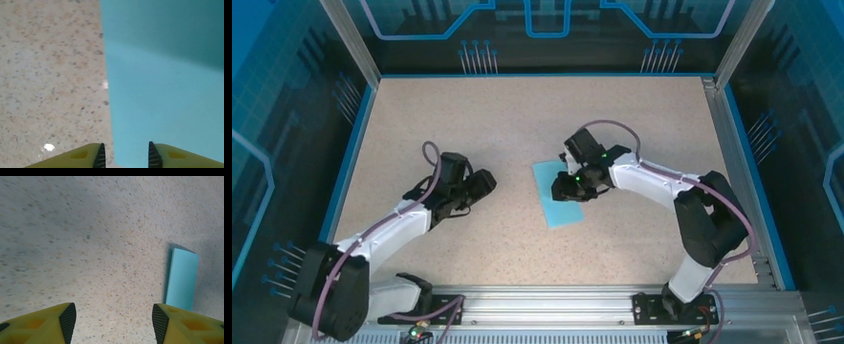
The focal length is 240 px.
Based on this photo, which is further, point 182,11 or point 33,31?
point 33,31

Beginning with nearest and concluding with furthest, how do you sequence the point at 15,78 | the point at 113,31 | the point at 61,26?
the point at 113,31, the point at 61,26, the point at 15,78

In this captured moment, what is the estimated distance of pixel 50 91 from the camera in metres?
0.20

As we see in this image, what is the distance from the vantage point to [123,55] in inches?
5.99

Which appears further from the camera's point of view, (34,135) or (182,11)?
(34,135)

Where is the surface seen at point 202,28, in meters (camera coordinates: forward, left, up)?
(0.123, -0.049, 0.030)

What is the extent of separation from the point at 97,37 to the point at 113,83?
3.3cm

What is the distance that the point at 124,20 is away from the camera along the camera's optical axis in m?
0.14

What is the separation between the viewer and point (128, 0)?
13.9 cm

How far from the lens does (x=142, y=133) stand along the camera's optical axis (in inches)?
6.42

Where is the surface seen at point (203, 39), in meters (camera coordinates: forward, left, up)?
(0.124, -0.050, 0.024)

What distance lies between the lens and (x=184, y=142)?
14.9 centimetres

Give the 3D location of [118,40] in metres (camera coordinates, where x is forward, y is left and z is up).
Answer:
(0.151, -0.004, 0.028)

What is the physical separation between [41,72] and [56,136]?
5.8cm

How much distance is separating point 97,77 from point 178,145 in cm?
7.1

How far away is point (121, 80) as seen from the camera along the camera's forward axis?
0.16 m

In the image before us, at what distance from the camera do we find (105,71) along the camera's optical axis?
6.45 inches

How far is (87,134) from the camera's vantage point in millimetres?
191

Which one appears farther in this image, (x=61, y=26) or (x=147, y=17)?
(x=61, y=26)

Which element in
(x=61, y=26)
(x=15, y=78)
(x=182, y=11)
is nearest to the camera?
(x=182, y=11)

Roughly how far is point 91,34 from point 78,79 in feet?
0.12

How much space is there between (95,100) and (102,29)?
0.05 meters

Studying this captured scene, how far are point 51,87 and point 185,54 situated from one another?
11.3cm
